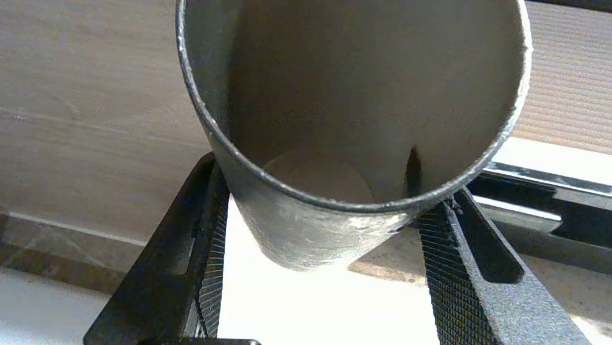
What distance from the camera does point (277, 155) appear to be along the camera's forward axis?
0.513ft

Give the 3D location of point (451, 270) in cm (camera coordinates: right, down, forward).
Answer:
(3.4, 2.3, 9.0)

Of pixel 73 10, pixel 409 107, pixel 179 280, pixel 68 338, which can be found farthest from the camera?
pixel 68 338

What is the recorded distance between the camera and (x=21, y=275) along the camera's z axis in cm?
45.6

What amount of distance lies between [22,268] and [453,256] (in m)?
0.557

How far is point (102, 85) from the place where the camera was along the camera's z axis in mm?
225

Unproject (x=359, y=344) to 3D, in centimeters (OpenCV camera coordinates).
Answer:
(2.9, 9.3, 20.3)

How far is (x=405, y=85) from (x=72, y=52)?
19.1 cm

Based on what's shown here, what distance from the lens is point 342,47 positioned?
11.6 centimetres

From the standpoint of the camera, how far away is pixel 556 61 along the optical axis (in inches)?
9.26

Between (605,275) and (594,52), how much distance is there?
0.446ft

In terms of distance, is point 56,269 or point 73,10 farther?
point 56,269

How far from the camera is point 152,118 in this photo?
0.248 metres

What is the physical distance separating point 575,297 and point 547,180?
0.087 m

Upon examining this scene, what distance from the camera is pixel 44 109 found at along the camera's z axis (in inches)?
10.34

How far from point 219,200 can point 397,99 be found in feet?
0.198

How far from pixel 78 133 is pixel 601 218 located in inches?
13.49

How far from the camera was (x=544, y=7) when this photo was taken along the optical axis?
10.49 inches

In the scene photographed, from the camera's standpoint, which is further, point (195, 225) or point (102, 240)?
point (102, 240)

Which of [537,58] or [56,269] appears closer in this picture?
[537,58]

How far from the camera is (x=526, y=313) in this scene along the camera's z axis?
75mm

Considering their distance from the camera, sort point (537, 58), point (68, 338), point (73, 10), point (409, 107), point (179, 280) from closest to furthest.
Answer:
point (179, 280)
point (409, 107)
point (73, 10)
point (537, 58)
point (68, 338)

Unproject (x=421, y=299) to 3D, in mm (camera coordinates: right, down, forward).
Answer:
(66, 74, 218)
